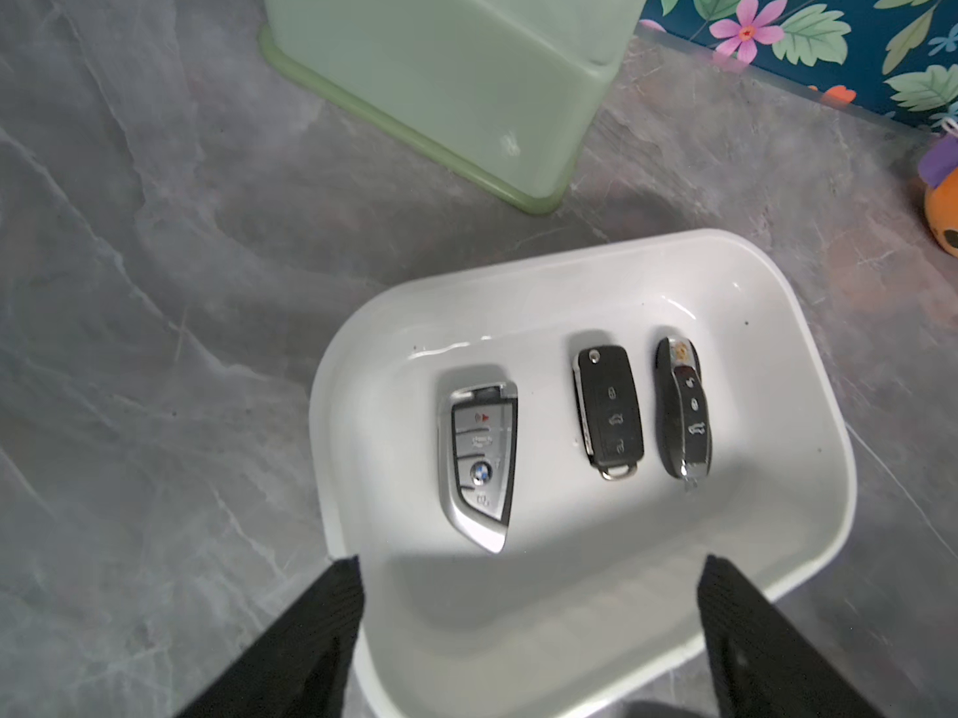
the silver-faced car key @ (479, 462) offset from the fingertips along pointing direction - 103 mm
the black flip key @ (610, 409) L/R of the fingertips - Right
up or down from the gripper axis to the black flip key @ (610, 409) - Down
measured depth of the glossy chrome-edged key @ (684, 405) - 250 mm
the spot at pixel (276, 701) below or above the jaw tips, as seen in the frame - Below
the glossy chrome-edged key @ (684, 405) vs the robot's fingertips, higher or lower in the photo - Higher
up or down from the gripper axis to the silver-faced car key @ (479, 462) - Down
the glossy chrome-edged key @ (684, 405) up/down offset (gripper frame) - Down: 60 mm
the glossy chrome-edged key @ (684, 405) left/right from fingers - Right: 82 mm
